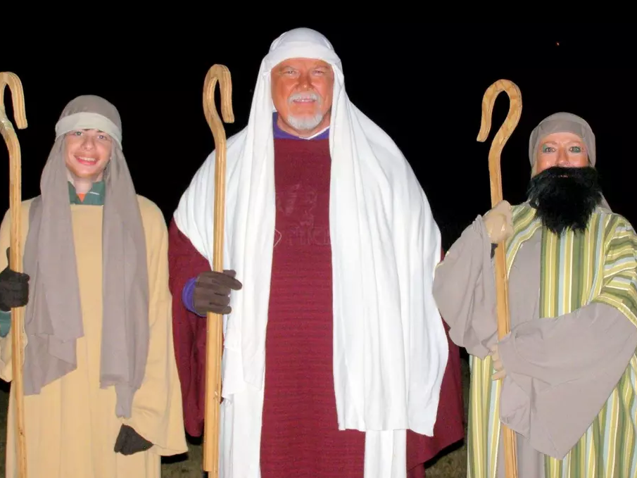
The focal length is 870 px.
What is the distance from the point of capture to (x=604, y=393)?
3.32 metres

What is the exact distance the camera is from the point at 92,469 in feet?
11.3

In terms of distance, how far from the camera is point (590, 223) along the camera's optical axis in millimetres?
3502

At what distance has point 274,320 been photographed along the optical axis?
353 centimetres

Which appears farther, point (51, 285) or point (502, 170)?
point (502, 170)

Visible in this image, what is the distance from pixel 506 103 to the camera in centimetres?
1348

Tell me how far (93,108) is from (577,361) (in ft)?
6.99

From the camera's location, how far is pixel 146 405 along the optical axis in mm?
3447

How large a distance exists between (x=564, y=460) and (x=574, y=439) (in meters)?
0.14

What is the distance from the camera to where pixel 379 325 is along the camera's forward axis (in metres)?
3.41

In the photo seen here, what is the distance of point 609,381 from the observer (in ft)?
10.9

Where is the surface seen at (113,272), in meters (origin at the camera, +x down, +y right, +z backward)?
(0.13, -0.80, -3.38)

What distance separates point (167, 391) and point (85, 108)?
3.88 ft

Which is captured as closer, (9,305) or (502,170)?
(9,305)

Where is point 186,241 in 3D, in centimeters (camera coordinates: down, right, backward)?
(1, -55, -365)

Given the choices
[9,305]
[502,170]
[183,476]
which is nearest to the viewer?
[9,305]

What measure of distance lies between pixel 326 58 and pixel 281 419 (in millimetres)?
1498

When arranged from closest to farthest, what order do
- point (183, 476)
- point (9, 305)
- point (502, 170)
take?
1. point (9, 305)
2. point (183, 476)
3. point (502, 170)

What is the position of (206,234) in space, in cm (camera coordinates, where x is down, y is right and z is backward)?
(-2, -46, -360)

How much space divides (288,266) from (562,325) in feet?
3.59

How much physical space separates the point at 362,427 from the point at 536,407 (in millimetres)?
676

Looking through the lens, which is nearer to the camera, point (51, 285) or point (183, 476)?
point (51, 285)

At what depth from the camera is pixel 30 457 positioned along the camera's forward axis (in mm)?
3430
